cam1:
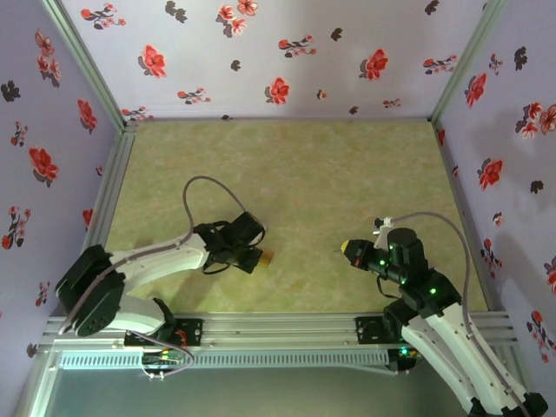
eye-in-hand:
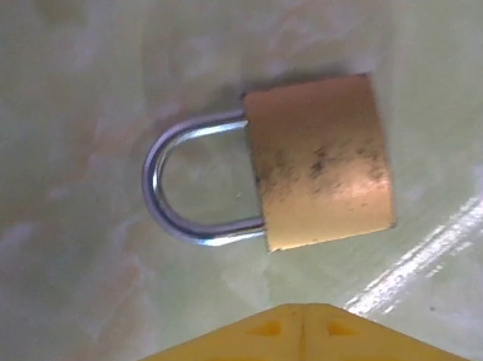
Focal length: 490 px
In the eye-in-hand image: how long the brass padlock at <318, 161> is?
Approximately 76 millimeters
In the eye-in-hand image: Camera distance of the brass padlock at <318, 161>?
Approximately 141 millimeters
